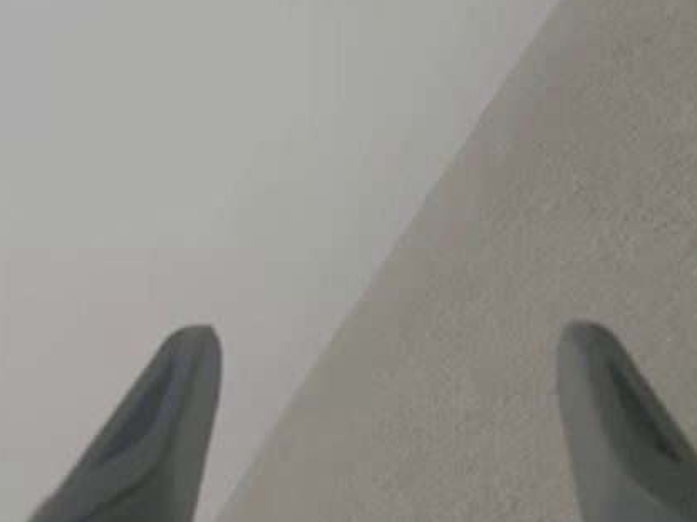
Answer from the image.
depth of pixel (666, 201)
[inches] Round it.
9 inches.
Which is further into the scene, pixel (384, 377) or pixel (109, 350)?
Pixel (109, 350).
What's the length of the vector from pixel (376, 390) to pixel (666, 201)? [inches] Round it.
8 inches.
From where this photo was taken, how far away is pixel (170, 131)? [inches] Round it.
24 inches.
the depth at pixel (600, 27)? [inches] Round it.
12 inches.
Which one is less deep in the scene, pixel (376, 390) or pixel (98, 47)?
Pixel (376, 390).
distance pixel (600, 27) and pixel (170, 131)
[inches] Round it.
14 inches.
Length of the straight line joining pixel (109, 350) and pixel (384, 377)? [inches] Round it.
15 inches.
